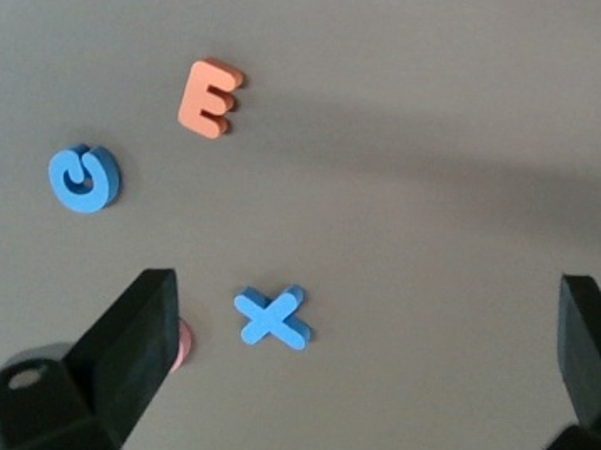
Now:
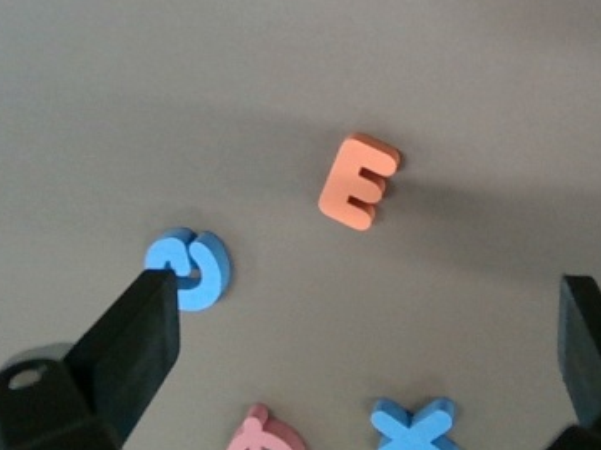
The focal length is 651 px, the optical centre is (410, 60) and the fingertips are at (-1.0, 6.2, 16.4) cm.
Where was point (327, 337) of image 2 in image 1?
[197, 232]
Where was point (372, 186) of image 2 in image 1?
[218, 100]
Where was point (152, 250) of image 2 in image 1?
[53, 161]
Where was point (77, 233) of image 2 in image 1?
out of view
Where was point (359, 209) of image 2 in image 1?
[210, 121]
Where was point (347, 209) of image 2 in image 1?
[200, 121]
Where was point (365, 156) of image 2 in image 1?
[211, 75]
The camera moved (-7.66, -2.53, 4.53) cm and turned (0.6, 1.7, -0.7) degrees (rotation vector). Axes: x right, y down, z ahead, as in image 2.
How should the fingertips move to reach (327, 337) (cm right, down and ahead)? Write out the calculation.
Match in image 1: (197, 232)
Lens distortion: small
Without the rotation = (197, 232) rotated by (-0.6, -1.7, 0.7) degrees = (173, 238)
Disparity in x = 173 - 327 = -154 px
Pixels from centre = 173 - 410 = -237 px
Depth = (focal length * move right - pixels from centre * move ahead) / disparity = (651 * (-7.66) - (-237) * 4.53) / (-154) = (-4986.66 - (-1073.61)) / (-154) = -3913.05 / (-154) = 25.4 cm
Right of the camera = (x - centre x) * depth / focal length = (327 - 410) * 25.4 / 651 = -3.2 cm
Down from the camera = (y - centre y) * depth / focal length = (337 - 60) * 25.4 / 651 = 10.8 cm
From the fingertips = (right, down, depth) - fingertips = (-3.2, 10.8, 25.4) - (-1.0, 6.2, 16.4) = (-2.2, 4.6, 9.0) cm
Would the fingertips close on that exact spot? no
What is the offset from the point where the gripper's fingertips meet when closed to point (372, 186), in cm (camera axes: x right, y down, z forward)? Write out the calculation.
Match in image 1: (218, 100)
Lens distortion: small
Without the rotation = (218, 100) rotated by (-0.6, -1.7, 0.7) degrees = (196, 105)
Disparity in x = 196 - 372 = -176 px
Pixels from centre = 196 - 410 = -214 px
Depth = (focal length * move right - pixels from centre * move ahead) / disparity = (651 * (-7.66) - (-214) * 4.53) / (-176) = (-4986.66 - (-969.42)) / (-176) = -4017.24 / (-176) = 22.8 cm
Right of the camera = (x - centre x) * depth / focal length = (372 - 410) * 22.8 / 651 = -1.3 cm
Down from the camera = (y - centre y) * depth / focal length = (186 - 60) * 22.8 / 651 = 4.4 cm
From the fingertips = (right, down, depth) - fingertips = (-1.3, 4.4, 22.8) - (-1.0, 6.2, 16.4) = (-0.3, -1.8, 6.4) cm
Would the fingertips close on that exact spot? no
